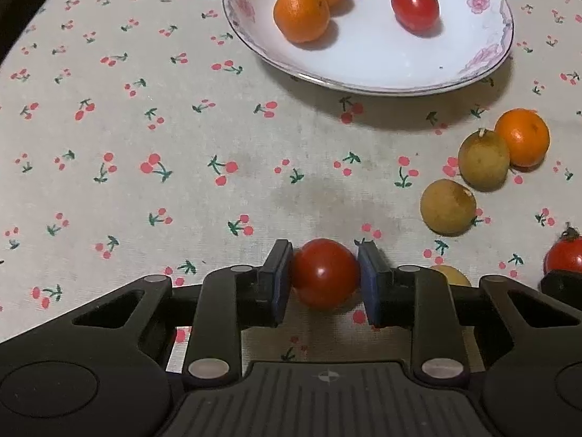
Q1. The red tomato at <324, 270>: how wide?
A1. Approximately 25 mm

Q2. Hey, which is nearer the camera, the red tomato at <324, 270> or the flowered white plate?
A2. The red tomato

